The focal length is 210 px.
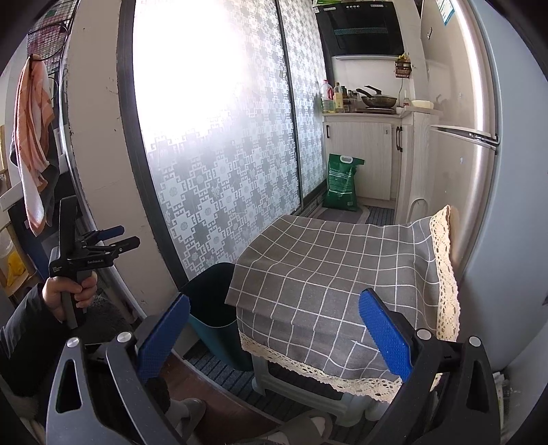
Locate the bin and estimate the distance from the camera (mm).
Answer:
(212,308), 671 mm

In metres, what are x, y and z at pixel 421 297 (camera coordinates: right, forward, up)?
(0.206, 0.230, -0.094)

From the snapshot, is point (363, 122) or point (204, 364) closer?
point (204, 364)

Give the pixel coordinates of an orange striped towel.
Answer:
[33,136]

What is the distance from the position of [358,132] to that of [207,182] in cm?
118.7

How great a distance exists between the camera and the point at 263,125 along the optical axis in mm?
872

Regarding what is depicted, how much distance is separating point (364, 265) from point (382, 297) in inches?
3.37

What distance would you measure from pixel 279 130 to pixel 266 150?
0.158 m

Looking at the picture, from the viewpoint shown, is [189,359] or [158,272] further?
[189,359]

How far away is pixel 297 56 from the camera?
105.2cm

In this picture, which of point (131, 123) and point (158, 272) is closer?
point (131, 123)

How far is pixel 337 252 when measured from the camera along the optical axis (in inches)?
14.48

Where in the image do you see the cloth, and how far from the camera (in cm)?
(342, 274), 31.2 cm

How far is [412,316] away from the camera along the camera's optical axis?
20.1 cm

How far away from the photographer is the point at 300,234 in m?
0.426

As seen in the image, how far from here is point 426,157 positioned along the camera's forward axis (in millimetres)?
498

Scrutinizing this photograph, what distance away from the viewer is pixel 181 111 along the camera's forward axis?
51.3 centimetres

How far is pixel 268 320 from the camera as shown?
0.289m

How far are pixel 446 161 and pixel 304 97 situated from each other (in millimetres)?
1254

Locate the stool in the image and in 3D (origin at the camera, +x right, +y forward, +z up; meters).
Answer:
[308, 393], at (0.077, 0.359, -0.360)

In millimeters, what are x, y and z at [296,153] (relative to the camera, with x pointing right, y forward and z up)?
(138, 1182, 462)
